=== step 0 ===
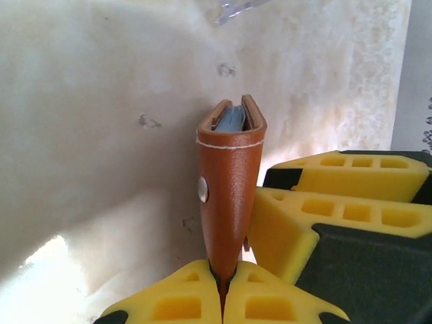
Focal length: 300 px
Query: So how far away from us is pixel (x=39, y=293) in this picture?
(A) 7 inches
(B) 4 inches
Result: B
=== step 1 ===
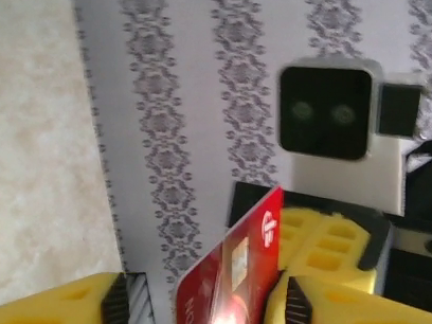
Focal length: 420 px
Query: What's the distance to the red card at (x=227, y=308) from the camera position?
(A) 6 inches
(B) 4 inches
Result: B
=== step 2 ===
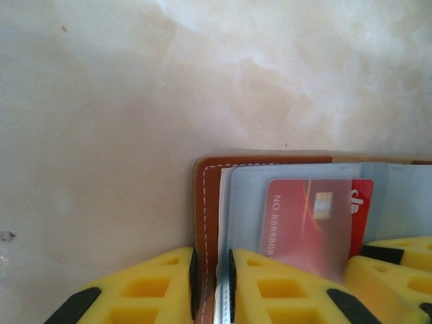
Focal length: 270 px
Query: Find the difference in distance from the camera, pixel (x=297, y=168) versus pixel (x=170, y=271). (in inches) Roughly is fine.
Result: 1 inch
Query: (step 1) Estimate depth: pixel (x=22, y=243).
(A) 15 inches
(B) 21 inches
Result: A
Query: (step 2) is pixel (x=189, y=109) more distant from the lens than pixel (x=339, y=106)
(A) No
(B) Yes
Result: A
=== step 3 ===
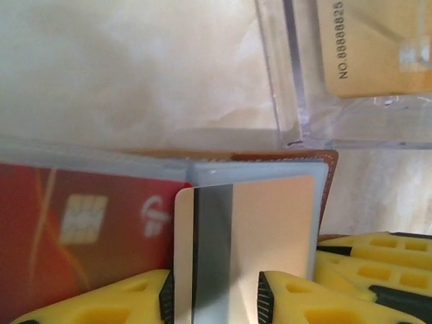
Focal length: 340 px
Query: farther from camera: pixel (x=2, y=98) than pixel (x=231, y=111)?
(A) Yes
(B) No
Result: B
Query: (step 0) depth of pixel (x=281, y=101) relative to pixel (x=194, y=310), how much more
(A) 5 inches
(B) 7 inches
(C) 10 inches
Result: A
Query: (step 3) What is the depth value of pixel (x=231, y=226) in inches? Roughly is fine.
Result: 4 inches
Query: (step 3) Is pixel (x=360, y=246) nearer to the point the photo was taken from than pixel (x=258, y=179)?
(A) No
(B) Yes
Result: A
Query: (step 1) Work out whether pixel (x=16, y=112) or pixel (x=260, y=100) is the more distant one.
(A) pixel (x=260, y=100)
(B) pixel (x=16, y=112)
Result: A
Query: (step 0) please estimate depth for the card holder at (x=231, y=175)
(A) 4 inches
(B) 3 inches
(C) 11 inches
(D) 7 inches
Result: B
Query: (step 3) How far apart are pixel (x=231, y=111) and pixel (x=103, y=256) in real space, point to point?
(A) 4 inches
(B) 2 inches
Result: B
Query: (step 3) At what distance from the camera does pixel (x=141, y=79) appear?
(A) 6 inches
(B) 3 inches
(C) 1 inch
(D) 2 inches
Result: B
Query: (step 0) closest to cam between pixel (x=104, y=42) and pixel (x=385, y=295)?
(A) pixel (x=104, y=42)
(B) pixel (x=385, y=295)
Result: B
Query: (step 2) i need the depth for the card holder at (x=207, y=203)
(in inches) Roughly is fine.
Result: 3 inches
